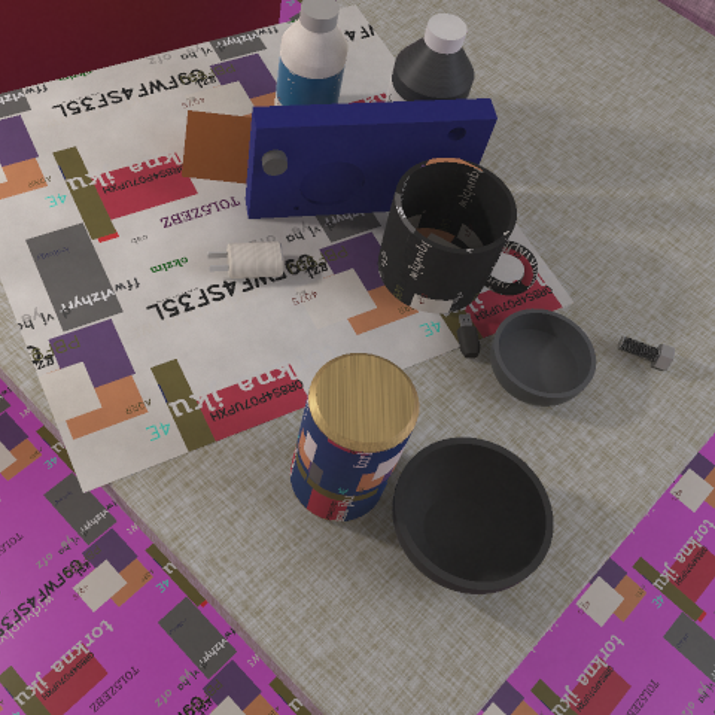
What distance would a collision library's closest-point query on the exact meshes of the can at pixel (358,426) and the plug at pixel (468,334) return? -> 110 mm.
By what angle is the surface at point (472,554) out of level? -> 1 deg.
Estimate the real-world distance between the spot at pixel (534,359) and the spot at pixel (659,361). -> 95 mm.
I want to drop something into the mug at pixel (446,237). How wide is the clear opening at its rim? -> 83 mm.
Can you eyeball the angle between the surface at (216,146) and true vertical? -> 55 deg.
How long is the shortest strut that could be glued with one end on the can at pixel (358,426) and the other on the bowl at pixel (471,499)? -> 5 mm.
